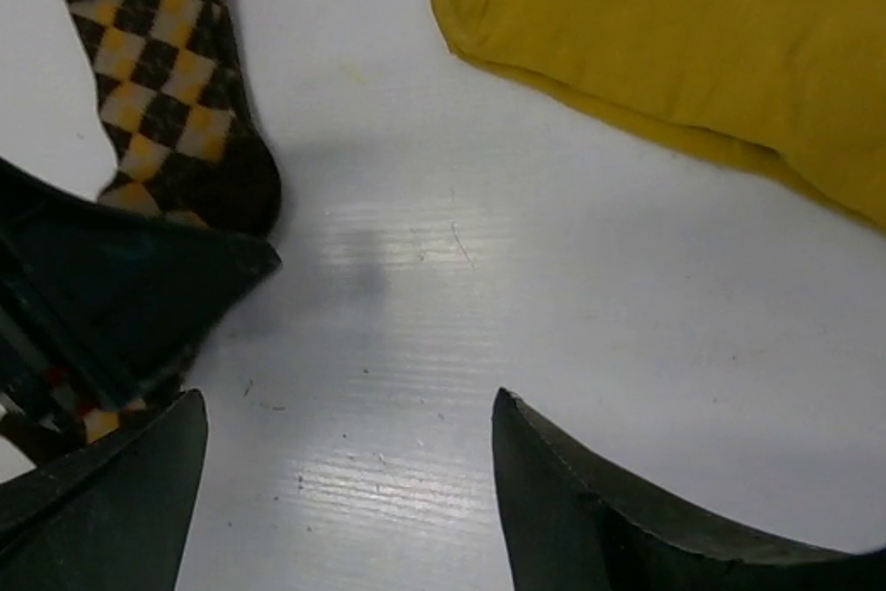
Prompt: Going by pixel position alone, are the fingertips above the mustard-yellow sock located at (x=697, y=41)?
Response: no

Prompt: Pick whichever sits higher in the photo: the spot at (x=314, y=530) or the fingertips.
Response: the fingertips

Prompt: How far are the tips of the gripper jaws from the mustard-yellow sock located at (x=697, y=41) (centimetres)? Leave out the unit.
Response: 19.7

